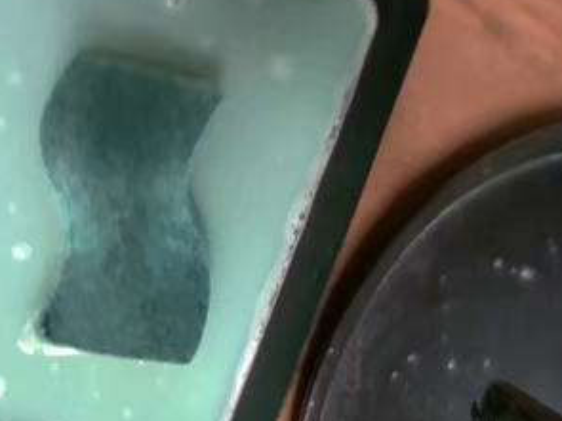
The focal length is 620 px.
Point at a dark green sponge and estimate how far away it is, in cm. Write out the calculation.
Location: (130, 109)
Edges: (117, 355), (132, 61)
Size in the image = √((132 − 117)² + (355 − 61)²) = 294 px
Physical size ≈ 11.3 cm
Distance from the camera = focal length × physical size / size in the image = 620 × 11.3 / 294 = 23.8 cm
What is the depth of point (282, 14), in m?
0.28
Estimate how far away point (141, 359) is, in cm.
24.1
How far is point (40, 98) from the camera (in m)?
0.26
